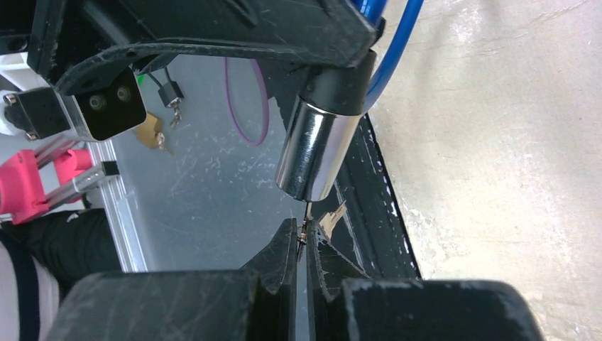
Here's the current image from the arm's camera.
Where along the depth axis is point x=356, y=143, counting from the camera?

15.0 inches.

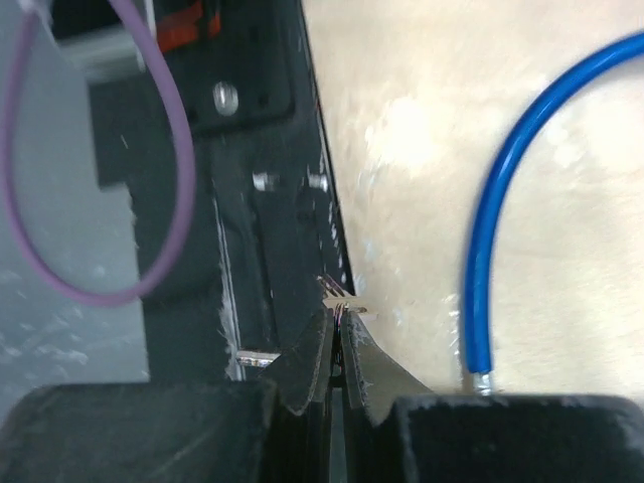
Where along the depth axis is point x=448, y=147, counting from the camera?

9.0 inches.

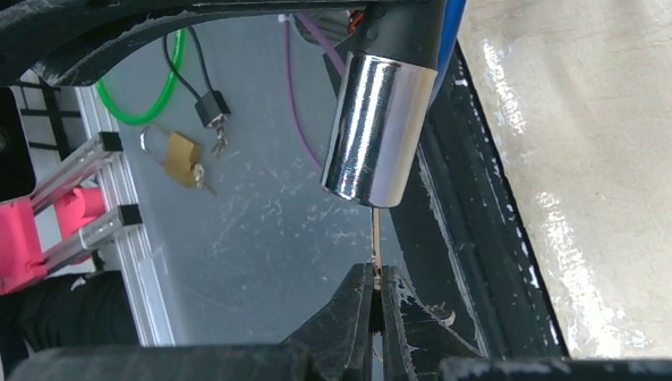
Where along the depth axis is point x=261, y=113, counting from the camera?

21.4 inches.

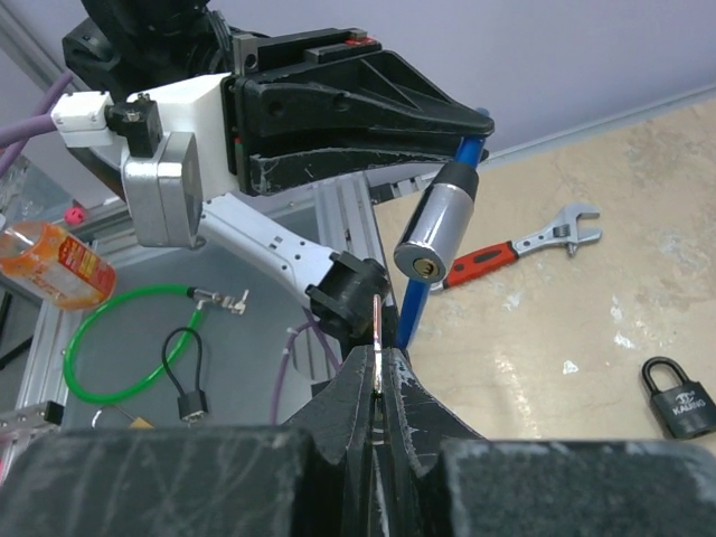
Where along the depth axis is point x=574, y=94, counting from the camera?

29.1 inches.

